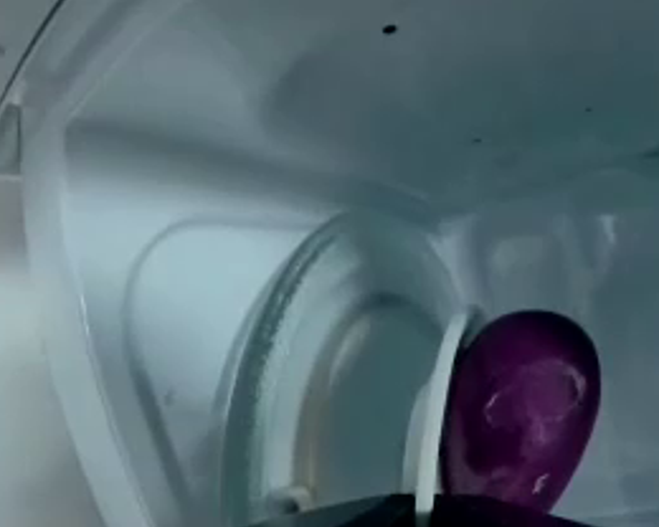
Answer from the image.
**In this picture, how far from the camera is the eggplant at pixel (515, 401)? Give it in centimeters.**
About 9.8 centimeters from the camera.

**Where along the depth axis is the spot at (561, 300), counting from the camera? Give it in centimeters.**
24.5 centimeters, roughly.

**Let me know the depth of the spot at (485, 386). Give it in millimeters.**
I'd say 102 millimeters.

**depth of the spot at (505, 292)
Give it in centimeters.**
Around 27.1 centimeters.

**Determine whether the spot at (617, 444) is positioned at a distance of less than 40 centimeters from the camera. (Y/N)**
Y

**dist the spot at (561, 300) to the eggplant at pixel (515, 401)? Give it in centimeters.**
Close to 18.8 centimeters.

